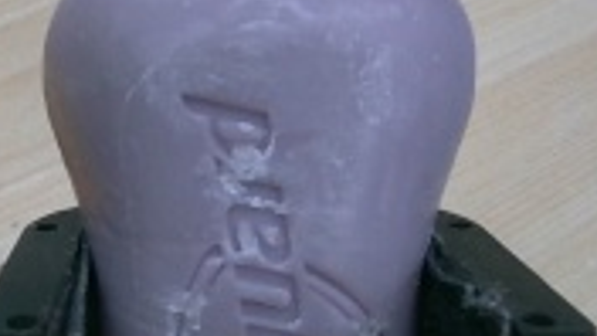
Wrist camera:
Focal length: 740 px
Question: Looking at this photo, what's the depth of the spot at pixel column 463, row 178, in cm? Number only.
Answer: 23.5

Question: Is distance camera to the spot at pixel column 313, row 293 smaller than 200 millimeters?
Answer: yes

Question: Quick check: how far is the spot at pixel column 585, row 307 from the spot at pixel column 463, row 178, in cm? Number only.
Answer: 5.2

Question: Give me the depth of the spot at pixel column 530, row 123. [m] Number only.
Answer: 0.253

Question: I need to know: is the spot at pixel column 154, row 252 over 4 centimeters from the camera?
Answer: yes

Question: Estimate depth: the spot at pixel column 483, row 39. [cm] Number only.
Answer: 26.1

